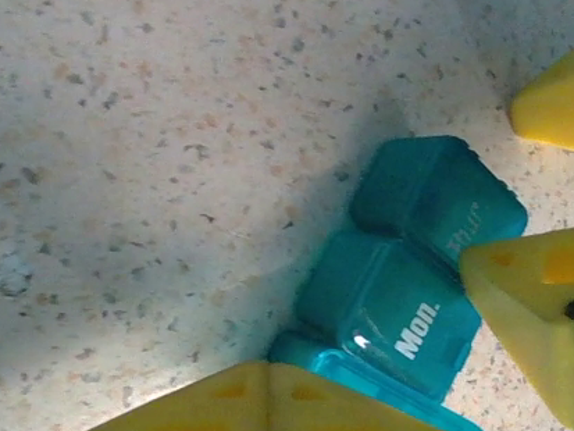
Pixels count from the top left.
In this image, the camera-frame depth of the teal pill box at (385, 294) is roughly 4.9in.
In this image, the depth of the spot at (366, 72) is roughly 5.7in.
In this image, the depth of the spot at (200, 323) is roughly 5.0in.
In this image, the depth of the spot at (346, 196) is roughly 5.7in.
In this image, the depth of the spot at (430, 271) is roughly 5.1in.
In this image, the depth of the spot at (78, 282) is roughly 4.4in.
